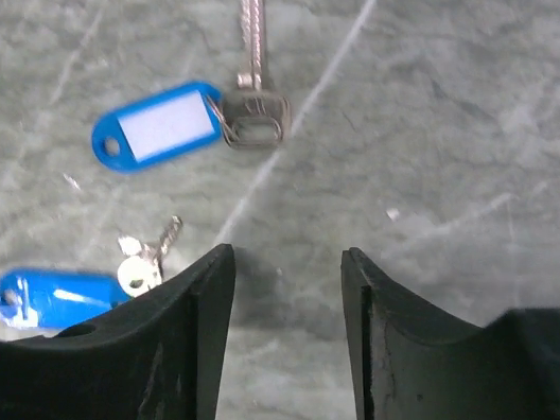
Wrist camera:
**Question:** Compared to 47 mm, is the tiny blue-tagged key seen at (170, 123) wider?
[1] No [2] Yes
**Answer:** 1

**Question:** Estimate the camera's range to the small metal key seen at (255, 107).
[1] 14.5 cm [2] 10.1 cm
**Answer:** 1

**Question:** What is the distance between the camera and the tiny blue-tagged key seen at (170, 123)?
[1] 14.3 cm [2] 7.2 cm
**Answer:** 1

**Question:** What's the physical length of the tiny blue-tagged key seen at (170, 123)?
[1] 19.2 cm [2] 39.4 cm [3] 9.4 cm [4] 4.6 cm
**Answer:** 4

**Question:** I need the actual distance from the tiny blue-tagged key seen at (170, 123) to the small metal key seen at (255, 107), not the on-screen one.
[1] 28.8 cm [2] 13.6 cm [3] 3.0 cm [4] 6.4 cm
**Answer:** 3

